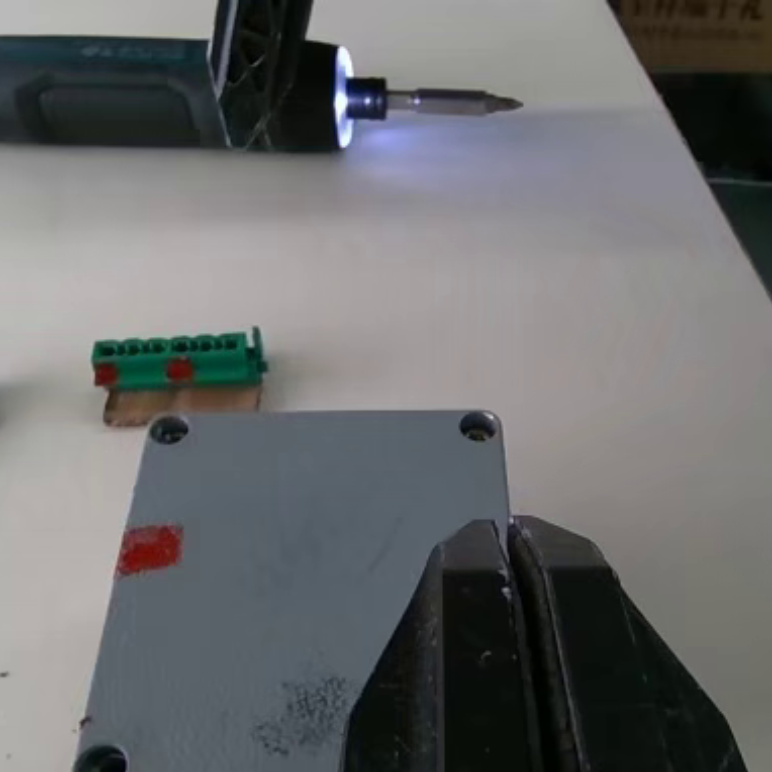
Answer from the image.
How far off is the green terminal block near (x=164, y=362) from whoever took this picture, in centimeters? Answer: Estimated at 23.0cm.
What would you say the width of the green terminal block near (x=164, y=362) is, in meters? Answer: Best guess: 0.015m.
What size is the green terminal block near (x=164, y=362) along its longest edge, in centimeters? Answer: Probably 4.8cm.
